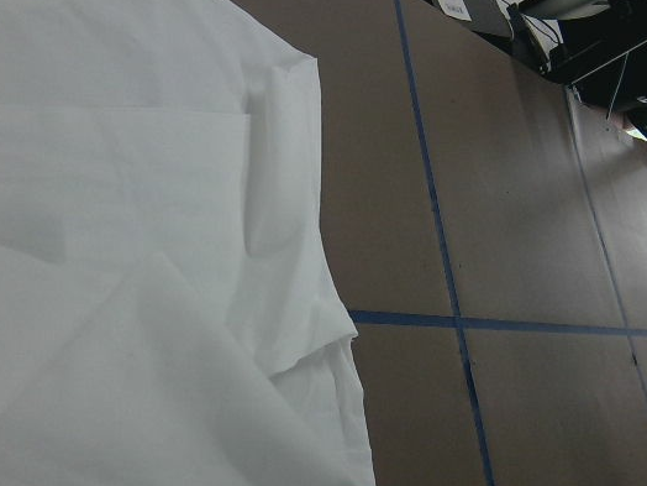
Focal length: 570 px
Say the depth of the surface at (x=574, y=264). Answer in cm. 74.1 centimetres
Assess if the surface at (x=588, y=8) is at a larger distance from the camera than the surface at (x=238, y=166). Yes or no? Yes
In this picture, how far from the camera is the surface at (x=12, y=202)? Answer in cm. 30.1 centimetres
Checking: how far is the surface at (x=77, y=124) from my camera right now? Answer in cm. 34.0 centimetres
